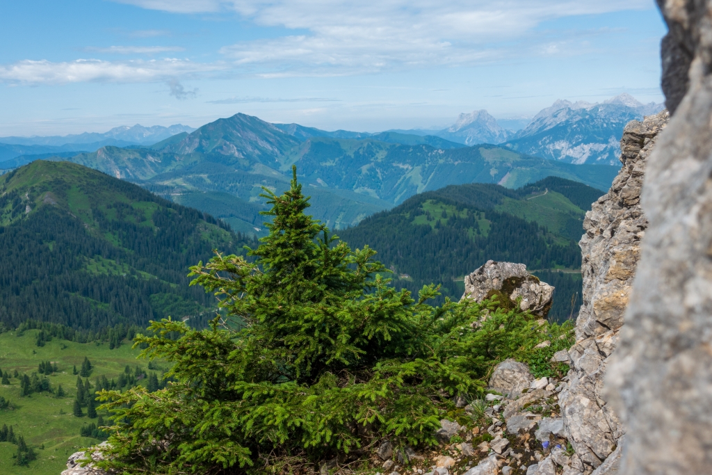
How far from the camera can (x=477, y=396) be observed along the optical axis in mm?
13188

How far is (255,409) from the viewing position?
11031 millimetres

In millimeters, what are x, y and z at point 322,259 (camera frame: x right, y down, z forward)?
(-1029, 693, 14062)

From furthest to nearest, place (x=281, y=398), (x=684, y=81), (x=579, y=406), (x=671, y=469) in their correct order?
(x=281, y=398) → (x=579, y=406) → (x=684, y=81) → (x=671, y=469)

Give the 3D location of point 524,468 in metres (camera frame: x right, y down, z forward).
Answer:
(3.73, 5.11, 9.98)

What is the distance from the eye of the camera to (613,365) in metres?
3.31

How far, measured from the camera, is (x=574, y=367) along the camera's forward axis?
36.6 feet

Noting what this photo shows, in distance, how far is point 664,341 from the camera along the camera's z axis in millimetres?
2961

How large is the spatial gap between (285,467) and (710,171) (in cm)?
1176

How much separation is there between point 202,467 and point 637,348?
11254 millimetres

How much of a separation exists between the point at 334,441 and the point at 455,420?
11.2 ft

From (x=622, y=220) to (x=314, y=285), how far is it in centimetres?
882

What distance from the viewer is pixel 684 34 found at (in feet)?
11.4

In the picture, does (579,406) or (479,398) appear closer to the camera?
(579,406)

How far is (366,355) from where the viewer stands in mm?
14078

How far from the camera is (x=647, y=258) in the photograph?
3154mm

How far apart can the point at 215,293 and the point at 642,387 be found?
12.5 metres

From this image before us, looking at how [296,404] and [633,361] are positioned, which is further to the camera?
[296,404]

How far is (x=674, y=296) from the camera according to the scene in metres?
2.93

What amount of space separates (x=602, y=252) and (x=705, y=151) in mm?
12243

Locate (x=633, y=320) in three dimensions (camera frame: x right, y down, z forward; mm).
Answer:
(1955, 584, 3184)

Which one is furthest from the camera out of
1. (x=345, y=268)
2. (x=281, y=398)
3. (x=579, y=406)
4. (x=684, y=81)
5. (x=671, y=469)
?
(x=345, y=268)

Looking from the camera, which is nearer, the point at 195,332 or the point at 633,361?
the point at 633,361
